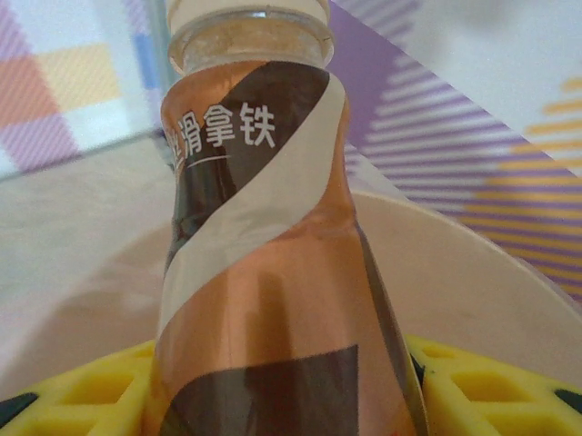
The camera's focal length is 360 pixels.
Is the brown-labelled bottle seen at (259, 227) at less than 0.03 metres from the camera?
no
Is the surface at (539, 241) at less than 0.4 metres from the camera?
yes
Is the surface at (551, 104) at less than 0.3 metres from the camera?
yes
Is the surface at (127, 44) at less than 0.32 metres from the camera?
no
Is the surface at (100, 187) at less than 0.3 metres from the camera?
no
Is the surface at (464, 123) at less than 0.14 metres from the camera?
no
